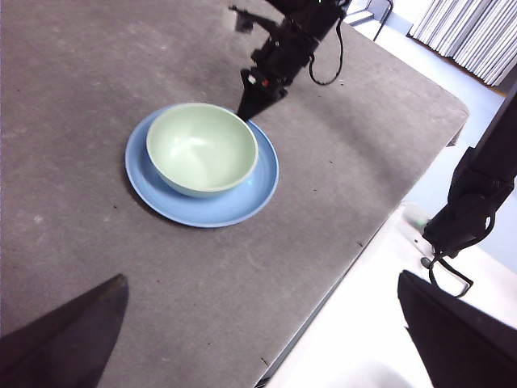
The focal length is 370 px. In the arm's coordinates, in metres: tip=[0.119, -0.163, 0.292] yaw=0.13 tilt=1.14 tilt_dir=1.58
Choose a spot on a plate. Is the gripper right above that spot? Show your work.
Plate: pixel (234, 206)
Going straight down, the gripper lands: below the picture
Gap right in the picture: about 0.023 m
Gap up in the picture: about 0.263 m
Picture right, in the arm's axes = (cos(yaw), sin(yaw)) = (cos(0.13), sin(0.13)) = (0.992, 0.130)
Picture up, in the arm's axes = (-sin(yaw), cos(yaw)) = (-0.130, 0.992)
Move = gap right * picture right + gap up * picture up = 0.023 * (0.992, 0.130) + 0.263 * (-0.130, 0.992) = (-0.011, 0.264) m
Goal = tip + move = (0.119, -0.163) + (-0.011, 0.264) = (0.108, 0.101) m
Length of the move = sqrt((-0.011)^2 + 0.264^2) = 0.264 m
Lined up (within 0.02 m)? 0.264 >= 0.02, so no
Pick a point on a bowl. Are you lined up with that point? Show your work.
Bowl: pixel (202, 147)
Going straight down, the gripper lands: below the picture
Gap right in the picture: about -0.032 m
Gap up in the picture: about 0.344 m
Picture right, in the arm's axes = (cos(yaw), sin(yaw)) = (cos(0.13), sin(0.13)) = (0.992, 0.130)
Picture up, in the arm's axes = (-sin(yaw), cos(yaw)) = (-0.130, 0.992)
Move = gap right * picture right + gap up * picture up = -0.032 * (0.992, 0.130) + 0.344 * (-0.130, 0.992) = (-0.076, 0.337) m
Goal = tip + move = (0.119, -0.163) + (-0.076, 0.337) = (0.043, 0.174) m
Length of the move = sqrt((-0.076)^2 + 0.337^2) = 0.345 m
Lined up (within 0.02 m)? 0.345 >= 0.02, so no
